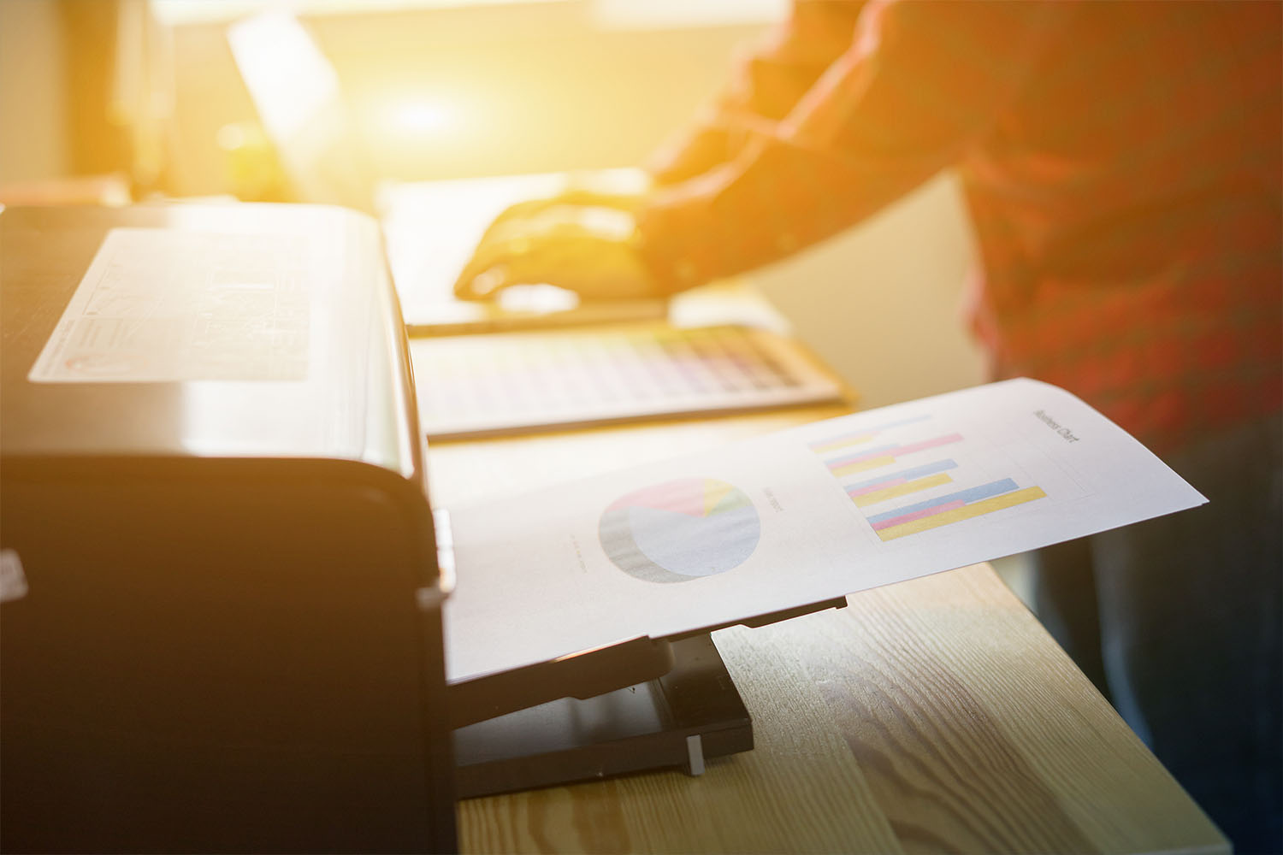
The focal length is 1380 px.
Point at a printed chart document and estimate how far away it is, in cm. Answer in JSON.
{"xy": [790, 523], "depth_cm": 45.6}
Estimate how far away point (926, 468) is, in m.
0.469
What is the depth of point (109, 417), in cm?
35.3
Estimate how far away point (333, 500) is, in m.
0.346
